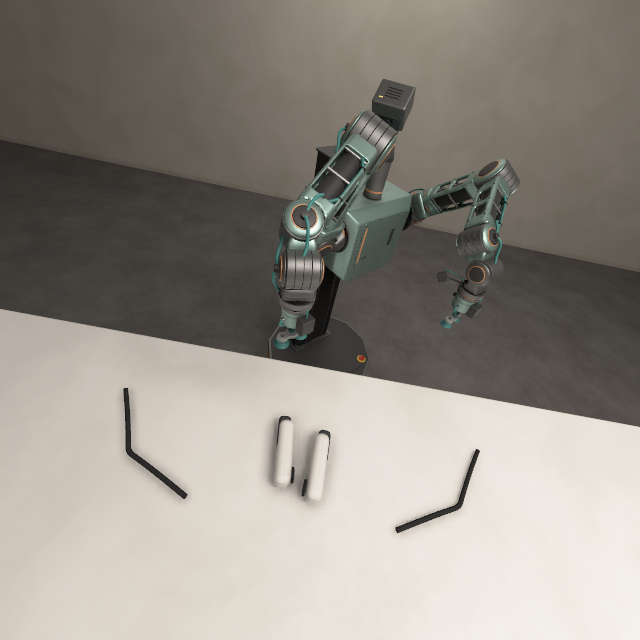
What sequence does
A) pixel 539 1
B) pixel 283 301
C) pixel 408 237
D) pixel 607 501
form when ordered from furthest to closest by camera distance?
1. pixel 408 237
2. pixel 539 1
3. pixel 607 501
4. pixel 283 301

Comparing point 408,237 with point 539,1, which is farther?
point 408,237

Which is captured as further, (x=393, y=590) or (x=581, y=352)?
(x=581, y=352)

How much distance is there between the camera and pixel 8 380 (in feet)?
2.722

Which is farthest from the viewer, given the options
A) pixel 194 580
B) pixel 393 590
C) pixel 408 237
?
pixel 408 237

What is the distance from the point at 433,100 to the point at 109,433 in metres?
3.201

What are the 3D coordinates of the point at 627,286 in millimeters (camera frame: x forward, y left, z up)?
(3286, -3232, 352)

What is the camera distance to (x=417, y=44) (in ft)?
7.896

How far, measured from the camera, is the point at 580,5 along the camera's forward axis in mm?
2178

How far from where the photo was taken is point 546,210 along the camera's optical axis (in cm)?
318.6

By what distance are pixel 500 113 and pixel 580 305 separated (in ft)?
6.088

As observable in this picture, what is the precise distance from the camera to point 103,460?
0.737m

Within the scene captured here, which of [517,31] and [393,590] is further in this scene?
[517,31]

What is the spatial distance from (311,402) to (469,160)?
3.017m

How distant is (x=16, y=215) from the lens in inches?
96.77

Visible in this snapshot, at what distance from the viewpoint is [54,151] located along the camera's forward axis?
10.742 feet

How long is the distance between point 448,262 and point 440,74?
1.534 m

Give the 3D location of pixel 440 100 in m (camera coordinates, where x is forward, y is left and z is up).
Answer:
(2.638, -1.016, 1.852)

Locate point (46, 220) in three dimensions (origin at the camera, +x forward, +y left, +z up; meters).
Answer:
(2.476, 2.166, 0.788)

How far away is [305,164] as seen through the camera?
3.114 meters

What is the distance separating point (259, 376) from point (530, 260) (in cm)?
348.8

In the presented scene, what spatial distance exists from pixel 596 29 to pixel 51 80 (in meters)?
4.460

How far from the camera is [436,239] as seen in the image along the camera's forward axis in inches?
130.41
